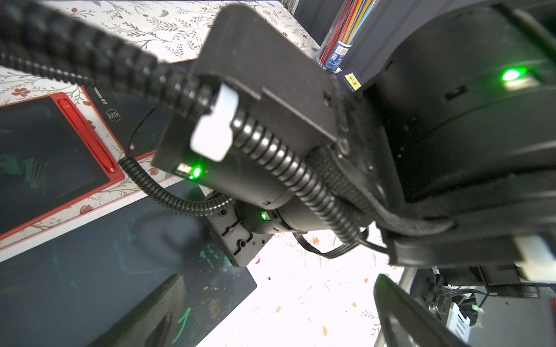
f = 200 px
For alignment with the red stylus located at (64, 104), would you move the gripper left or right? Left.
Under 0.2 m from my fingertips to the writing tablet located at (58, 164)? No.
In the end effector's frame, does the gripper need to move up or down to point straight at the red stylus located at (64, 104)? Up.
